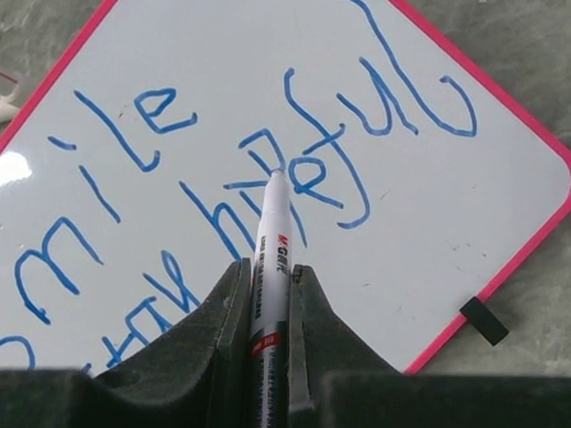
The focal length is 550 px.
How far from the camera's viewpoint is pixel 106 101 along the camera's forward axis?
0.318 meters

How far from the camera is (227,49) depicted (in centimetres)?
31.0

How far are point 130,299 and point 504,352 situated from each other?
23.2 centimetres

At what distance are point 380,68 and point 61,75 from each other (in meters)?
0.182

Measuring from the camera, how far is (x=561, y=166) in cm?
31.2

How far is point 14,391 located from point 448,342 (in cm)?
32.8

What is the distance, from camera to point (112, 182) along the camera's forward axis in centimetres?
32.6

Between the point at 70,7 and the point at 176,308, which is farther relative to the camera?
the point at 70,7

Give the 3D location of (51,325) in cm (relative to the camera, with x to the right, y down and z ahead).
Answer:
(-14.4, 6.8, 34.3)

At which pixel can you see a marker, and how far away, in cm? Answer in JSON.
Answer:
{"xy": [270, 221], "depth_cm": 15.6}

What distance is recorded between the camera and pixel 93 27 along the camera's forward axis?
0.312 m

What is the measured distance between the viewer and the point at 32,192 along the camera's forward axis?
12.97 inches

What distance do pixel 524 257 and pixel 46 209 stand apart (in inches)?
11.18

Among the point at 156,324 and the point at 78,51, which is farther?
the point at 156,324

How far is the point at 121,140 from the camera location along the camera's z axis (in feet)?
1.056

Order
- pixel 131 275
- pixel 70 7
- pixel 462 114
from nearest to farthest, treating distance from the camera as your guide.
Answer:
pixel 462 114, pixel 131 275, pixel 70 7

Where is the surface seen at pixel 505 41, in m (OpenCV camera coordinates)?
(0.157, -0.123, 0.387)

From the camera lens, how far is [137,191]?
0.326m
